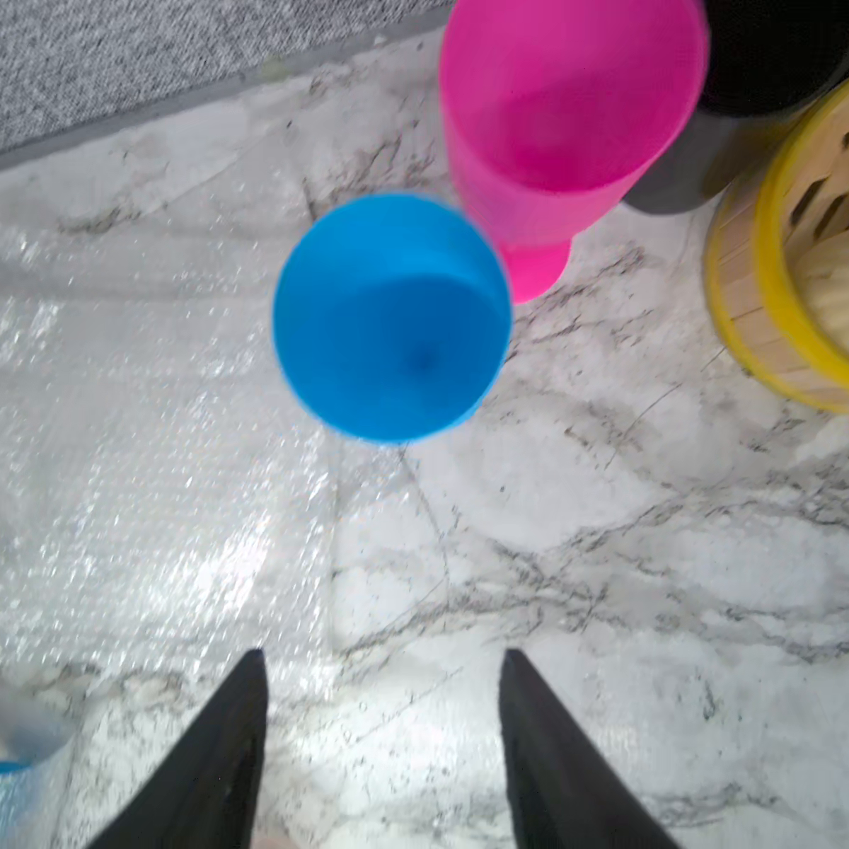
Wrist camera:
From the fingertips, how far forward (along the gripper axis) is the bubble wrap sheet at (122, 470)? No need to be exact. Spell it out.
twenty-five centimetres

Do you need to move left to be aligned with the bubble wrap sheet at (122, 470)?
yes

In this image, how far are the gripper's fingertips from the black mug? No need to be exact. Spell it out.
thirty-one centimetres

